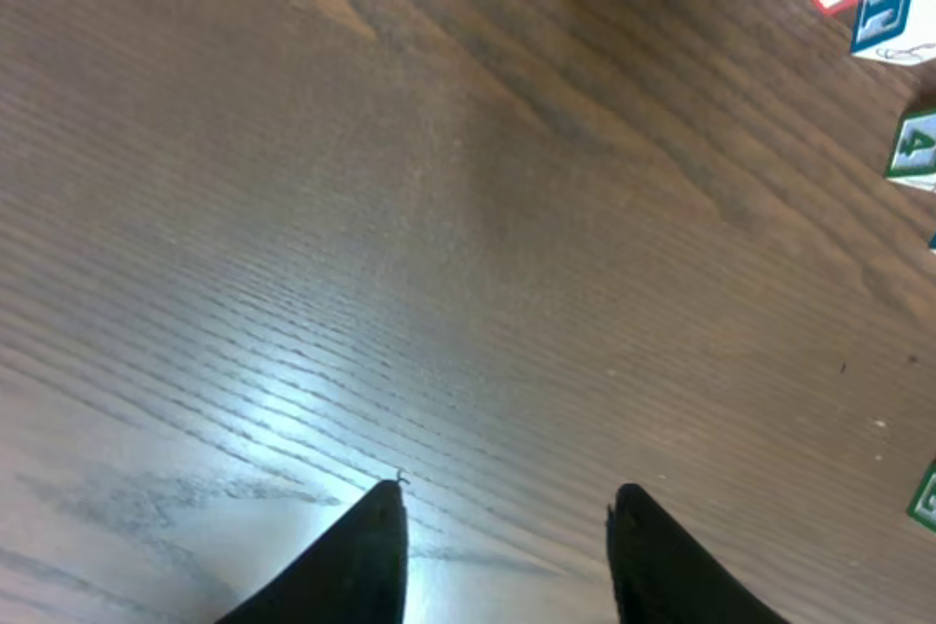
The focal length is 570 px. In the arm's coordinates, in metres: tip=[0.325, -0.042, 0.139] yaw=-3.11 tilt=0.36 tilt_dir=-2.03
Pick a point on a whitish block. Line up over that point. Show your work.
Whitish block: pixel (910, 32)
Where the gripper would land: (445, 342)
Offset right in the picture ~ 0.179 m
Offset up in the picture ~ 0.126 m
Picture right, in the arm's axes = (cos(yaw), sin(yaw)) = (cos(-3.11), sin(-3.11)) = (-1.000, -0.032)
Picture up, in the arm's axes = (-sin(yaw), cos(yaw)) = (0.032, -1.000)
Move = offset right * picture right + offset up * picture up = 0.179 * (-1.000, -0.032) + 0.126 * (0.032, -1.000) = (-0.175, -0.132) m
Goal = tip + move = (0.325, -0.042) + (-0.175, -0.132) = (0.150, -0.174) m
Distance to move = sqrt((-0.175)**2 + (-0.132)**2) = 0.219 m
Lined up before the move (within 0.02 m)? 0.219 >= 0.02, so no
